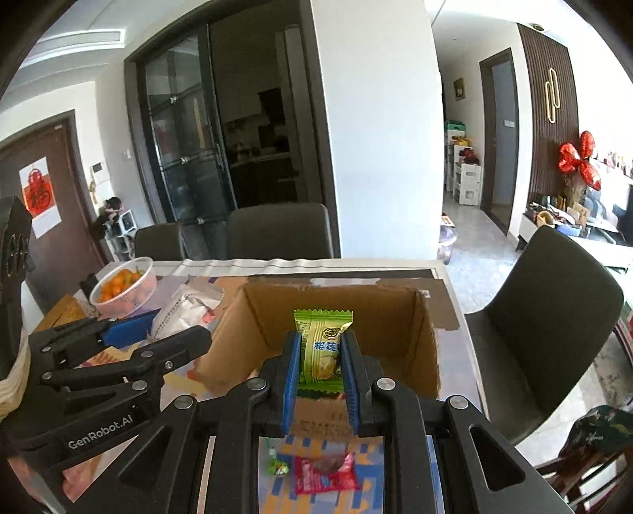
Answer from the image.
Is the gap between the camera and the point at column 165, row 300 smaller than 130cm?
yes
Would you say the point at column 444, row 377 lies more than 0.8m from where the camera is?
no
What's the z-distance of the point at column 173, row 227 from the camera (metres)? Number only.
0.805
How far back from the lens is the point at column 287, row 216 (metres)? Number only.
0.756
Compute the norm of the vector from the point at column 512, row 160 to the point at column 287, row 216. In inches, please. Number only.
120.5
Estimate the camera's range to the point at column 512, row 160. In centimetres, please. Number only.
207.9
